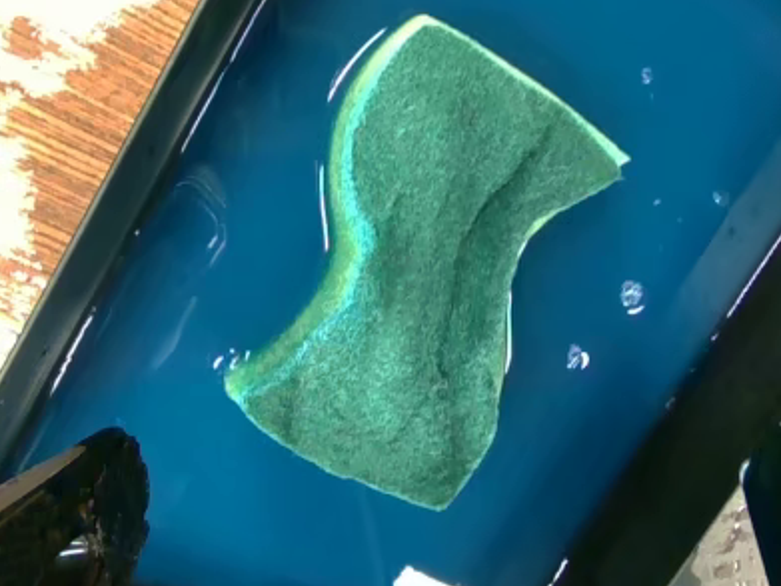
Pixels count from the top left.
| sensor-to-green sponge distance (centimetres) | 16.5 |
